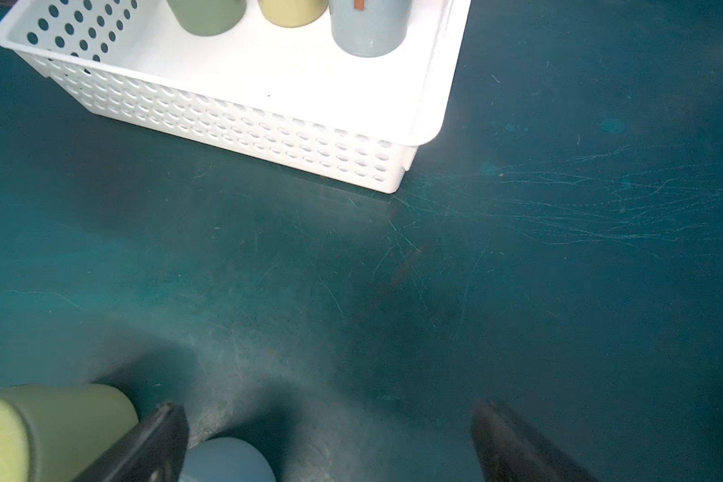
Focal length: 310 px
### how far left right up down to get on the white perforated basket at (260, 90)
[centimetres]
left: 7, then up: 8

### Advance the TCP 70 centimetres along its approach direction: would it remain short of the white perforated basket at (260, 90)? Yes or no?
No

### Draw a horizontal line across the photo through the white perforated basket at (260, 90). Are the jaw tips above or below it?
Below

